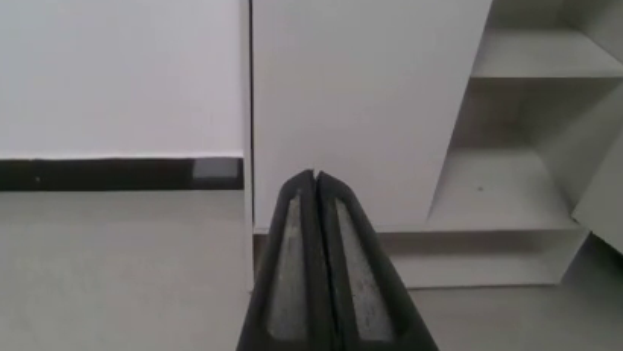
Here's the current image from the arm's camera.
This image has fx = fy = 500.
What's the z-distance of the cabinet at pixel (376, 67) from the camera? It's roughly 0.526 metres from the lens.
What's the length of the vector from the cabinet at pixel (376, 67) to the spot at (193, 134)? That's roughly 0.411 metres.
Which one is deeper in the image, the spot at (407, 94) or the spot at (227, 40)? I'd go with the spot at (227, 40).
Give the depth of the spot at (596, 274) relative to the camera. Looks like 0.848 metres.
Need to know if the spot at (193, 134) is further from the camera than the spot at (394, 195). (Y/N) Y.
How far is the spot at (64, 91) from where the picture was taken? The camera is 0.761 metres from the spot at (64, 91).
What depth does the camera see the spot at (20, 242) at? It's 0.766 metres away.
